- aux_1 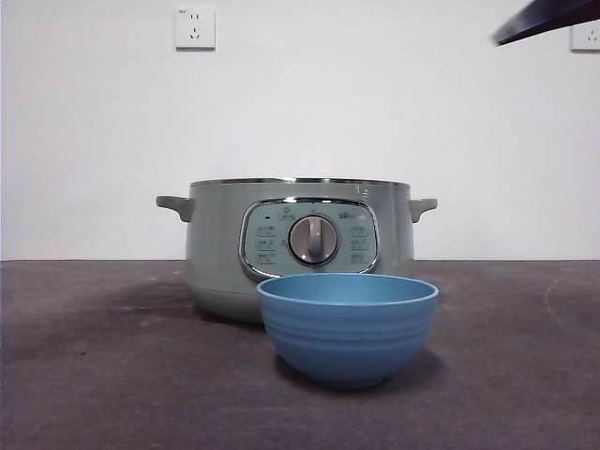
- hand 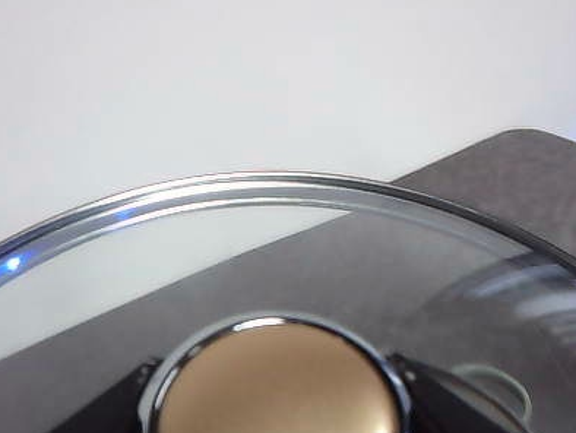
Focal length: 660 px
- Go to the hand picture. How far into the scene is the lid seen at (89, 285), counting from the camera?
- The lid seen at (89, 285) is at a depth of 0.804 metres.
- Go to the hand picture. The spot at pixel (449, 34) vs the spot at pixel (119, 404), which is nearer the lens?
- Measured from the camera, the closer of the spot at pixel (449, 34) and the spot at pixel (119, 404) is the spot at pixel (119, 404).
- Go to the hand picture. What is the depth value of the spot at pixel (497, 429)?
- The z-distance from the camera to the spot at pixel (497, 429) is 0.098 metres.
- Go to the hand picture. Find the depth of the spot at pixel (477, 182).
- The spot at pixel (477, 182) has a depth from the camera of 1.001 metres.
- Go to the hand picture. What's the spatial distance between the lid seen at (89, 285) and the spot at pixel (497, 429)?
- The direct distance between the lid seen at (89, 285) and the spot at pixel (497, 429) works out to 0.759 metres.
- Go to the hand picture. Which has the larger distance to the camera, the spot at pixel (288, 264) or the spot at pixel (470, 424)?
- Comparing the spot at pixel (470, 424) and the spot at pixel (288, 264), the more distant object is the spot at pixel (288, 264).
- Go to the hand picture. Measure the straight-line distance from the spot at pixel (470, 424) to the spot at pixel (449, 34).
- The spot at pixel (449, 34) lies at a distance from the spot at pixel (470, 424) of about 0.927 metres.
